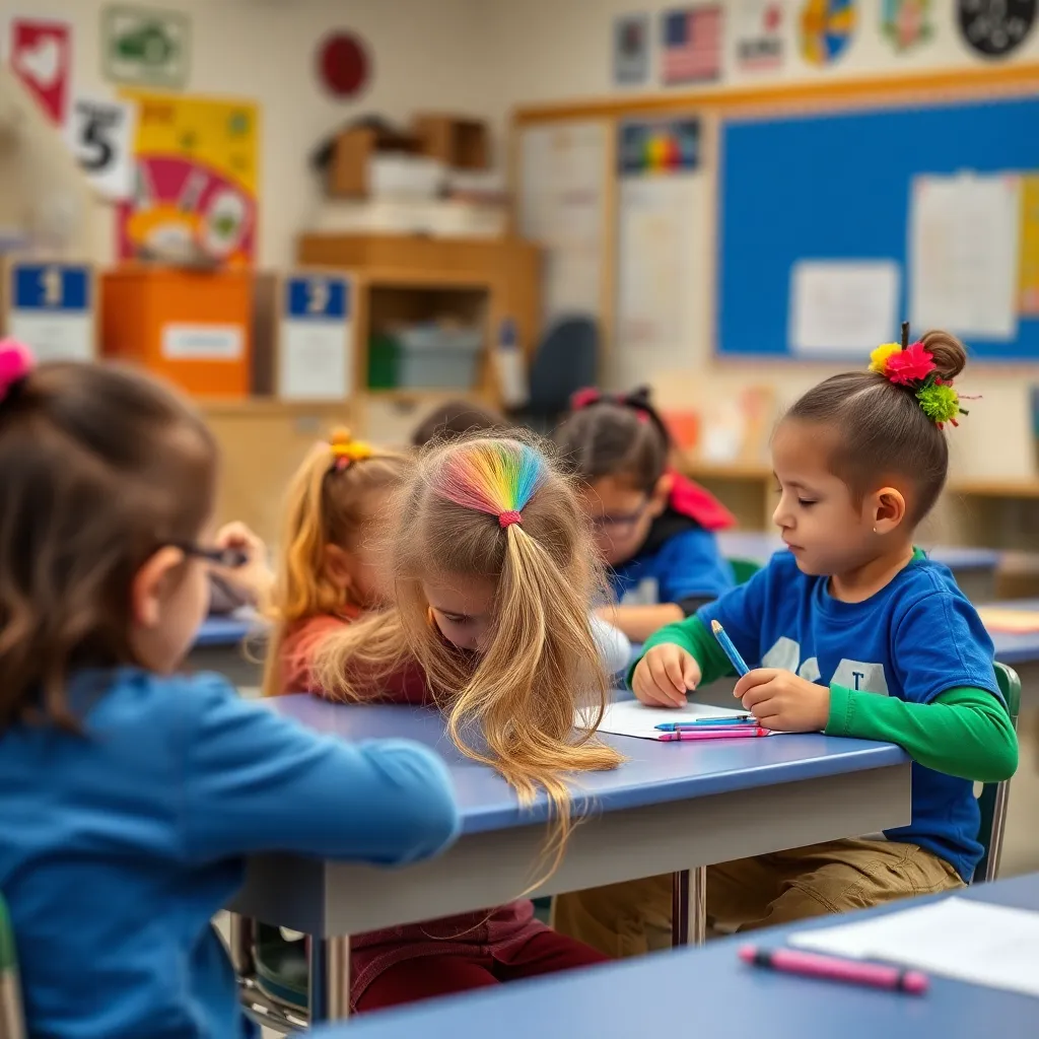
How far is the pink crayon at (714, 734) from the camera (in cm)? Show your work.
Edges: (658, 737), (769, 730)
Physical size ≈ 12.4 cm
Size in pixels = sqrt((769 - 658)^2 + (737 - 730)^2) = 111 px
Focal length ≈ 1720 px
Distance from the camera = focal length * physical size / size in pixels = 1720 * 12.4 / 111 = 192.1 cm
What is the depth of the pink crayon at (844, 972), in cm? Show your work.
Edges: (738, 952), (928, 984)
Physical size ≈ 14.1 cm
Size in pixels = sqrt((928 - 738)^2 + (984 - 952)^2) = 193 px
Distance from the camera = focal length * physical size / size in pixels = 1720 * 14.1 / 193 = 125.7 cm
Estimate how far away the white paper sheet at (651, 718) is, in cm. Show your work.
Edges: (606, 705), (745, 715)
Physical size ≈ 16.5 cm
Size in pixels = sqrt((745 - 606)^2 + (715 - 705)^2) = 139 px
Distance from the camera = focal length * physical size / size in pixels = 1720 * 16.5 / 139 = 204.2 cm
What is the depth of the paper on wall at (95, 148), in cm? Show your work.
Edges: (108, 98), (108, 200)
Physical size ≈ 35.9 cm
Size in pixels = 200 - 98 = 102 px
Distance from the camera = focal length * physical size / size in pixels = 1720 * 35.9 / 102 = 605.4 cm
